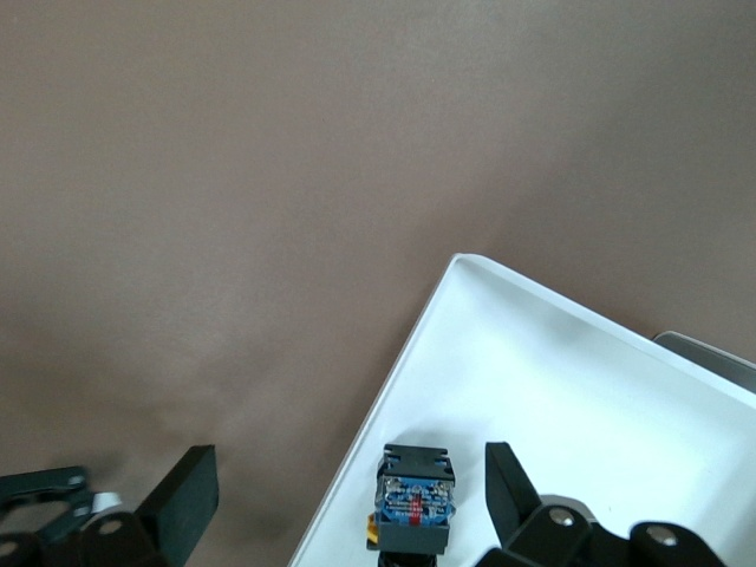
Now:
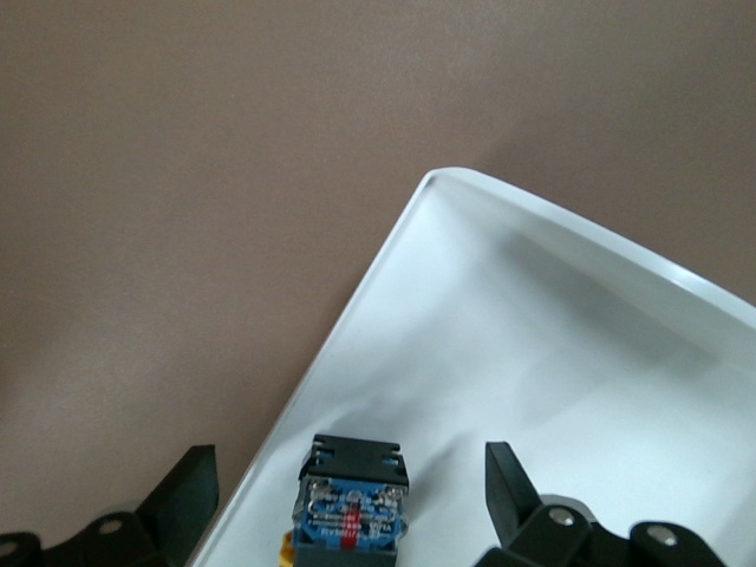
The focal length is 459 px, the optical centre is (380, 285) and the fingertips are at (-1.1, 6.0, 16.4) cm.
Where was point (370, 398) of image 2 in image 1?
[423, 416]
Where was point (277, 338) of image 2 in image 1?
[346, 363]
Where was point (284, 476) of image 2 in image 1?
[365, 474]
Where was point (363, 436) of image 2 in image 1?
[420, 444]
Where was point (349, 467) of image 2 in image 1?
[411, 468]
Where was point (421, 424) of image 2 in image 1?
[462, 434]
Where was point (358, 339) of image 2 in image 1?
[412, 375]
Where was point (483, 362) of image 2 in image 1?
[506, 386]
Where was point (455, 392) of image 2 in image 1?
[486, 409]
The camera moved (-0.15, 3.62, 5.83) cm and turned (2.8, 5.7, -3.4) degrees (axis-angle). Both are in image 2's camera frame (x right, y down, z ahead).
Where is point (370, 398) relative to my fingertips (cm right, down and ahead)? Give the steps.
Match in image 1: (423, 416)
Lens distortion: small
With the camera's turn undone = (423, 416) rotated by (-2.8, -5.7, 3.4) degrees = (369, 441)
Parallax in y = 441 - 398 = 43 px
Pixels from centre = 441 - 285 = 156 px
Depth = (focal length * move down - pixels from centre * move ahead) / parallax = (459 * 3.62 - 156 * 5.83) / 43 = (1661.58 - 909.48) / 43 = 752.1 / 43 = 17.5 cm
Right of the camera = (x - centre x) * depth / focal length = (370 - 380) * 17.5 / 459 = -0.4 cm
Down from the camera = (y - centre y) * depth / focal length = (398 - 285) * 17.5 / 459 = 4.3 cm
Offset = (right, down, depth) - fingertips = (-0.4, 4.3, 17.5) - (-1.1, 6.0, 16.4) = (0.7, -1.7, 1.1) cm
Is that point where the fingertips would close? maybe
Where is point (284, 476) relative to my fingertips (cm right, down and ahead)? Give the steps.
Match in image 1: (365, 474)
Lens distortion: small
With the camera's turn undone = (365, 474) rotated by (-2.8, -5.7, 3.4) degrees = (306, 500)
Parallax in y = 500 - 476 = 24 px
Pixels from centre = 500 - 285 = 215 px
Depth = (focal length * move down - pixels from centre * move ahead) / parallax = (459 * 3.62 - 215 * 5.83) / 24 = (1661.58 - 1253.45) / 24 = 408.13 / 24 = 17.0 cm
Right of the camera = (x - centre x) * depth / focal length = (284 - 380) * 17.0 / 459 = -3.6 cm
Down from the camera = (y - centre y) * depth / focal length = (476 - 285) * 17.0 / 459 = 7.1 cm
Offset = (right, down, depth) - fingertips = (-3.6, 7.1, 17.0) - (-1.1, 6.0, 16.4) = (-2.5, 1.1, 0.6) cm
Is that point where the fingertips would close? maybe
